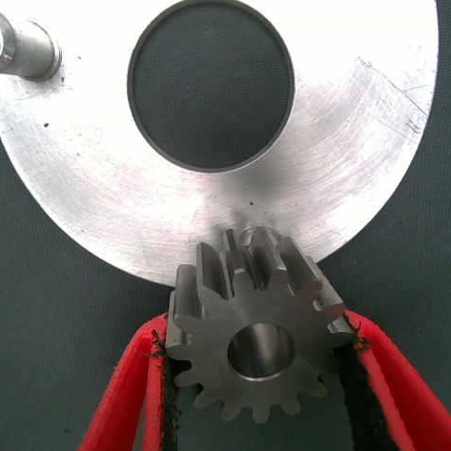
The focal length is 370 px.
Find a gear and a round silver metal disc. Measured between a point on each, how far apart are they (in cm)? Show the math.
Gear: pixel (256, 321), depth ~ 7.9 cm
Round silver metal disc: pixel (137, 209), depth ~ 12.4 cm
Offset across the image ~ 4.5 cm
Depth offset = 12.4 - 7.9 = 4.5 cm
Straight-line distance = sqrt(offset across the image**2 + depth offset**2) = sqrt(4.5**2 + 4.5**2) = 6.4 cm
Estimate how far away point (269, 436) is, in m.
0.167
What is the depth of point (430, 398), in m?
0.067
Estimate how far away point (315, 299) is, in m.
0.081
